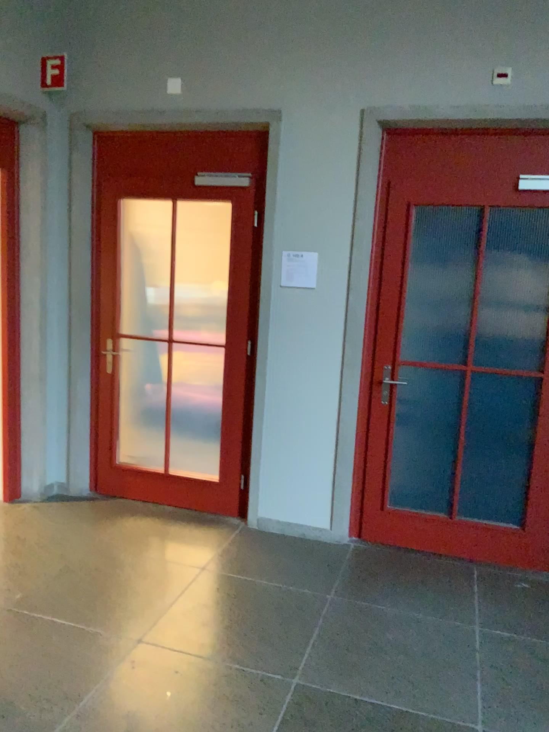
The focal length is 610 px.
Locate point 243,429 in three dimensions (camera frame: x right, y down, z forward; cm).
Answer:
(-19, 44, 381)

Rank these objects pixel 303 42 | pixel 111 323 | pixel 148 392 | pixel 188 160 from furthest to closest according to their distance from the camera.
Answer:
pixel 148 392 > pixel 111 323 > pixel 188 160 > pixel 303 42

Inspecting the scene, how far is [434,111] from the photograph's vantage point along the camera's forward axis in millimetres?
3213

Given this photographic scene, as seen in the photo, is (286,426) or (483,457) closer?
(483,457)

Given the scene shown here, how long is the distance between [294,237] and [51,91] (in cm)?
178

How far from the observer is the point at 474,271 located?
3.31 meters

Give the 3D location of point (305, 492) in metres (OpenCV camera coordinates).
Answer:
(0.20, 0.80, 3.66)

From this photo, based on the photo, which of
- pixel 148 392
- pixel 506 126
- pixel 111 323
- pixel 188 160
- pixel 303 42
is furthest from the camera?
pixel 148 392

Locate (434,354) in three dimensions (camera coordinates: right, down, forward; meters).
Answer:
(0.91, -0.02, 3.45)

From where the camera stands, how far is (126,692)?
7.36 feet

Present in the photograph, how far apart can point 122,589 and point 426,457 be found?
1.78 metres

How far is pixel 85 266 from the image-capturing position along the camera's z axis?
3990 millimetres

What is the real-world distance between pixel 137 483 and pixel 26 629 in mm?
1534

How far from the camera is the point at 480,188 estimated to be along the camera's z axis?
10.6 feet

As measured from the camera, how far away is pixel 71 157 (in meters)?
3.88

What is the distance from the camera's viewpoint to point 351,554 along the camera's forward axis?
11.2 feet

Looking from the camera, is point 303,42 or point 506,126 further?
point 303,42

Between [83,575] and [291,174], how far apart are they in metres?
2.40

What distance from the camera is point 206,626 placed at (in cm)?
266

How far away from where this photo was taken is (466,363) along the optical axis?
339 cm

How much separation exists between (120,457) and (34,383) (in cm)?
74

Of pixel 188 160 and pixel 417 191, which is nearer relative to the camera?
pixel 417 191

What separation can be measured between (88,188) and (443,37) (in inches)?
89.2
